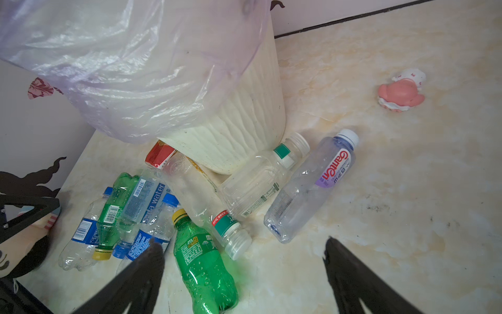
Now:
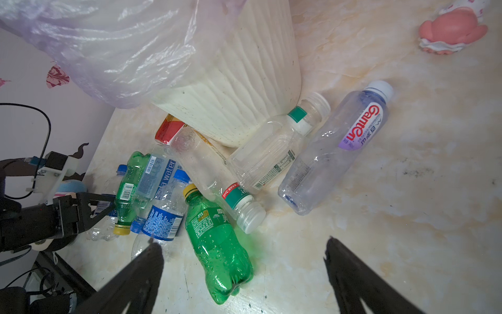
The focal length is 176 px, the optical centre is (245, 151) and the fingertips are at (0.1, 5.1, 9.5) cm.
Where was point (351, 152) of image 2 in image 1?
[326, 189]
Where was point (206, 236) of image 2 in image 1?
[195, 263]
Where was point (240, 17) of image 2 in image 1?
[240, 81]
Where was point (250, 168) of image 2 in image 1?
[239, 197]
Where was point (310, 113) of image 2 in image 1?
[293, 151]
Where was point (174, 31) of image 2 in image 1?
[188, 93]
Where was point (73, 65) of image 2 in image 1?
[93, 110]
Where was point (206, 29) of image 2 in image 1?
[214, 91]
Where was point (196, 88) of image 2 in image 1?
[197, 129]
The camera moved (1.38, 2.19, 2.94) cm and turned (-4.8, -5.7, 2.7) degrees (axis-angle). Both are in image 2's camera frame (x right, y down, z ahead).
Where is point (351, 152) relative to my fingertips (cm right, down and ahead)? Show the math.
Match in image 1: (326, 189)
Lens distortion: small, but non-square pixels can throw off triangulation
Depth ≈ 20.9 cm
Right of the camera = (x - centre x) × depth / focal length = (351 - 245) × 20.9 / 176 = 12.6 cm
Down from the camera = (y - centre y) × depth / focal length = (152 - 151) × 20.9 / 176 = 0.1 cm
From the fingertips = (right, down, depth) - fingertips = (12.6, 0.1, 20.9) - (0.1, 5.1, 9.5) = (12.5, -5.0, 11.4) cm
Would closing now pinch that exact spot? no
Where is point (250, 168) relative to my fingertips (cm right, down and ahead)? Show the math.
Match in image 1: (239, 197)
Lens distortion: small, but non-square pixels can throw off triangulation
Depth ≈ 25.0 cm
Right of the camera = (x - centre x) × depth / focal length = (250 - 245) × 25.0 / 176 = 0.7 cm
Down from the camera = (y - centre y) × depth / focal length = (168 - 151) × 25.0 / 176 = 2.4 cm
From the fingertips = (right, down, depth) - fingertips = (0.7, 2.4, 25.0) - (0.1, 5.1, 9.5) = (0.6, -2.7, 15.5) cm
Would closing now pinch that exact spot? no
